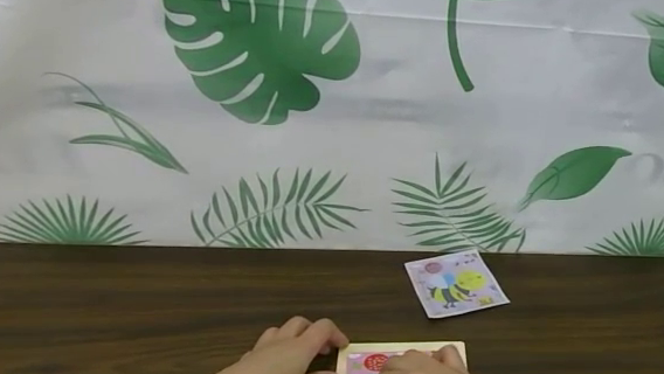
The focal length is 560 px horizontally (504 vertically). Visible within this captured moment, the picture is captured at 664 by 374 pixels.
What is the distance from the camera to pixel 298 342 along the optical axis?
43.8 cm

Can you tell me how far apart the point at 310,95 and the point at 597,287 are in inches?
14.26

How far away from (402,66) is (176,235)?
11.78 inches

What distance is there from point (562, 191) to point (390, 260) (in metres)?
0.197

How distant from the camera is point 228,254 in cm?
61.7

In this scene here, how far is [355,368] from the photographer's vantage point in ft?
1.549

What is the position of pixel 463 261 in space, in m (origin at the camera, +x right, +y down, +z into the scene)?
(0.135, 0.088, 0.574)

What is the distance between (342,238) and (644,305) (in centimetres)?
32.5

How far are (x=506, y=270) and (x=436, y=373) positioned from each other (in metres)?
0.228

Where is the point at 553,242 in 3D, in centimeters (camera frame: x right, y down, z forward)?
(23.7, 6.6, 57.3)

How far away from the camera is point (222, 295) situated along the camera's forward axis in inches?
22.14

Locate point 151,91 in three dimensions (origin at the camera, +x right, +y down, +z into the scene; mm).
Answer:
(-140, -85, 514)

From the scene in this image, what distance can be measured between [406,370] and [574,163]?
0.283m

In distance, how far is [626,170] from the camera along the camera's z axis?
51.1cm

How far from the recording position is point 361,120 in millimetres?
507

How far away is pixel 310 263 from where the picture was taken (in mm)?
596

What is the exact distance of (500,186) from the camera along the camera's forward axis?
0.538 metres

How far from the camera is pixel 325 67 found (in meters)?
0.475
